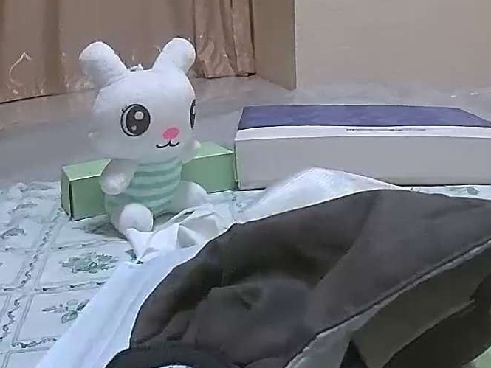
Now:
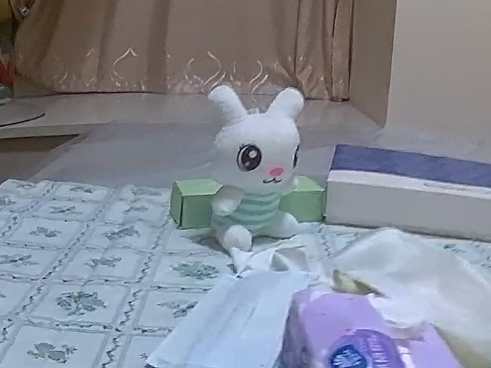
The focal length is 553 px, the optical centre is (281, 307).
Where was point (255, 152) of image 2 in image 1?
[141, 112]
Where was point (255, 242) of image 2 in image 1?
[157, 220]
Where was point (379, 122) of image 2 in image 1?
[290, 87]
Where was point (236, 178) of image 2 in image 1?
[125, 147]
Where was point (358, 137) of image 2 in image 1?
[268, 100]
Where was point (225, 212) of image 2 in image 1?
[117, 189]
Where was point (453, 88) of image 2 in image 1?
[364, 40]
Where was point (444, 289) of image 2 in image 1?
hidden
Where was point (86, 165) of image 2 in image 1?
out of view
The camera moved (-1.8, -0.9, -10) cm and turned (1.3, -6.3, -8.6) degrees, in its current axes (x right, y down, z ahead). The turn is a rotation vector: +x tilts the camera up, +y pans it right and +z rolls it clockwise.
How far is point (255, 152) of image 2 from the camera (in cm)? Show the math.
Match in image 1: (141, 112)
Lens distortion: too large to triangulate
Depth by eye ≈ 55.9 cm
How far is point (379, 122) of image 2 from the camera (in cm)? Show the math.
Match in image 1: (290, 87)
Lens distortion: too large to triangulate
Depth by eye ≈ 151.0 cm
